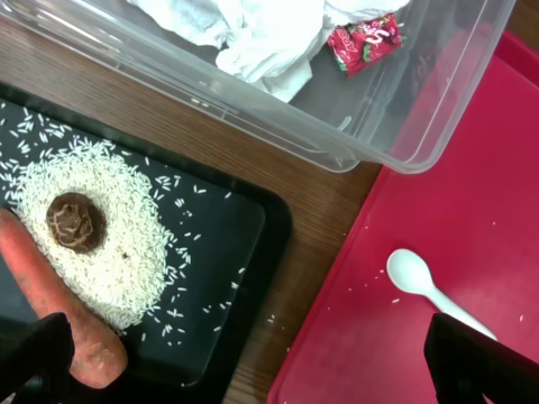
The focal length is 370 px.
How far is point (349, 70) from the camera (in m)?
0.28
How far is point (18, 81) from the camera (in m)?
0.26
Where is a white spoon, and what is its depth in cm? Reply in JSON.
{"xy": [407, 268], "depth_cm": 32.7}
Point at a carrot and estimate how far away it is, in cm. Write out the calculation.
Location: (100, 354)
Endpoints: (7, 210), (110, 382)
Span in pixels = sqrt((110 - 7)^2 + (382 - 210)^2) = 200 px
Actual span: about 14.2 cm
Distance from the camera = focal length * actual span / span in pixels = 370 * 14.2 / 200 = 26.3 cm
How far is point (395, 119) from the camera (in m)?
0.29
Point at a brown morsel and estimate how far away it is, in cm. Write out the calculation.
Location: (75, 218)
Endpoints: (55, 198), (96, 247)
Span in pixels = sqrt((96 - 55)^2 + (247 - 198)^2) = 64 px
Actual span: about 4.3 cm
Distance from the camera = focal length * actual span / span in pixels = 370 * 4.3 / 64 = 24.9 cm
